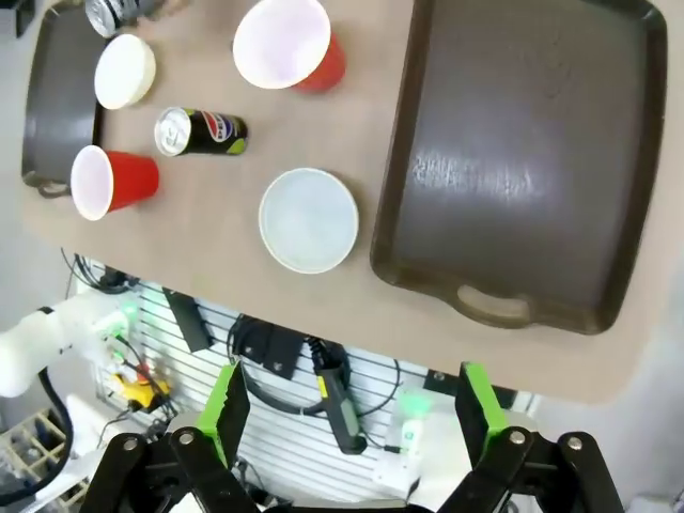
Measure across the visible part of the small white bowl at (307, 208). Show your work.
Actual size ≈ 12.2 cm
Edge pixels: (308, 168), (308, 273)
Size in the image = 273 - 168 = 105 px
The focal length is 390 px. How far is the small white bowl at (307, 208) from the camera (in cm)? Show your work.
Depth = focal length · actual size / size in the image = 390 · 12.2 / 105 = 45.3 cm
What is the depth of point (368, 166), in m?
0.42
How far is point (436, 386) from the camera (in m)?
0.60
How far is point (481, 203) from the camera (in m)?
0.39
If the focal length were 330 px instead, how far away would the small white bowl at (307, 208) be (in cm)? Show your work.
Depth = focal length · actual size / size in the image = 330 · 12.2 / 105 = 38.3 cm
